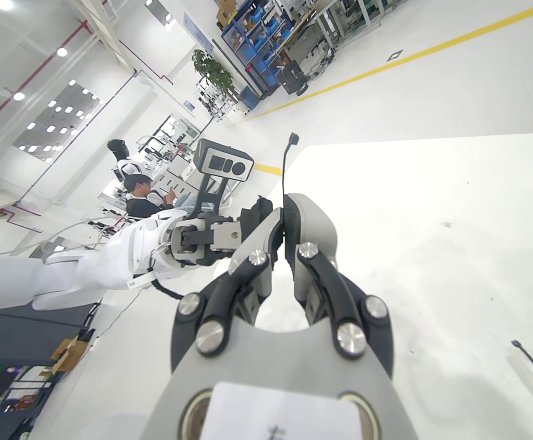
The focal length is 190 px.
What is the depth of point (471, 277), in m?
0.233
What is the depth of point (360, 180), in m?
0.441
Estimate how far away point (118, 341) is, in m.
2.491
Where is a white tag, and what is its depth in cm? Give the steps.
Location: (241, 411)
Edges: (207, 411), (357, 411)
Span in pixels = 357 - 207 = 150 px
True span ≈ 3.6 cm
Distance = focal length × true span / span in pixels = 190 × 3.6 / 150 = 4.6 cm
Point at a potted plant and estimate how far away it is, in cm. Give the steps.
Location: (206, 64)
Edges: (210, 82), (223, 67)
Span in pixels = √((223 - 210)² + (82 - 67)²) = 20 px
True span ≈ 47.9 cm
Distance = focal length × true span / span in pixels = 190 × 47.9 / 20 = 455.1 cm
